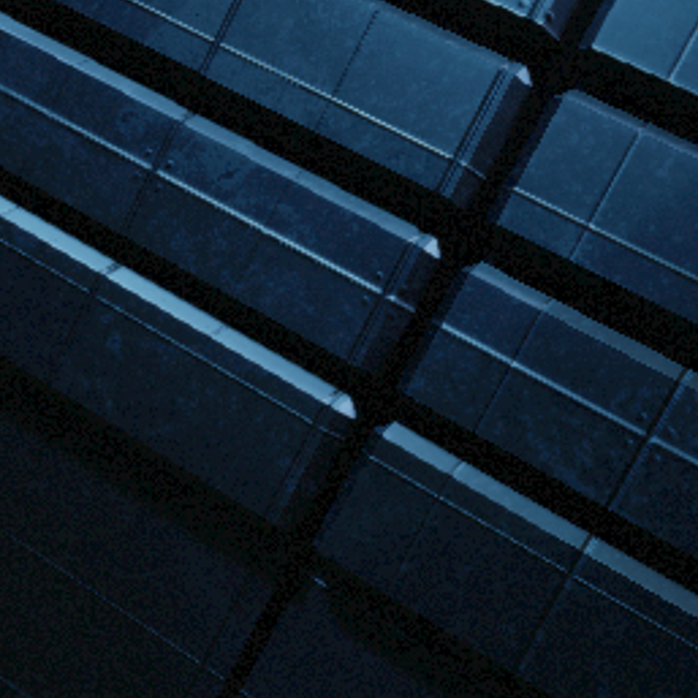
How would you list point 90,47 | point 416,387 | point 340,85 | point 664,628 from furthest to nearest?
1. point 90,47
2. point 340,85
3. point 416,387
4. point 664,628

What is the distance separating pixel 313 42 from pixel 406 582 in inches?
111

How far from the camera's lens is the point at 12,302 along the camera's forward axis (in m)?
5.27

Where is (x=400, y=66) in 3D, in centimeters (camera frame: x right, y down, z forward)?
(29, -139, 467)

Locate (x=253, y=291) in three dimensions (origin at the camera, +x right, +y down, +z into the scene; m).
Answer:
(-0.47, -0.27, 4.76)

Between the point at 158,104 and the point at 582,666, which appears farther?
the point at 158,104

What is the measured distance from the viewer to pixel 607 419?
13.1ft

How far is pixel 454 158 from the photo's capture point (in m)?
4.49

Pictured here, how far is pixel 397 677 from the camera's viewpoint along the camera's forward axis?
4.36 metres

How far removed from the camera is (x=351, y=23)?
4.80 m

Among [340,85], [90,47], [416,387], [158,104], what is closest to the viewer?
[416,387]

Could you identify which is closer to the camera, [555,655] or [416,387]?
[555,655]

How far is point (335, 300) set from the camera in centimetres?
459

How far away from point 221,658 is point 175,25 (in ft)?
11.3

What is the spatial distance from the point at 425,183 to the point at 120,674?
3.18m

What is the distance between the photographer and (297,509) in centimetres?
453

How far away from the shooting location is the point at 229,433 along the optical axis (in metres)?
4.68

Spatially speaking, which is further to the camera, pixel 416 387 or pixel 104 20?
pixel 104 20

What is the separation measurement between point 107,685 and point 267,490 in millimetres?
1561

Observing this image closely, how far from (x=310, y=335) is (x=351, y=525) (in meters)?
1.00

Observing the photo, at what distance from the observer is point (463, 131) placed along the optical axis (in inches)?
177

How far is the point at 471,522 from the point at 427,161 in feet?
5.98

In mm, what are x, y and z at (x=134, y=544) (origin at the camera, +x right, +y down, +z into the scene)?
(-1189, 1128, 5014)
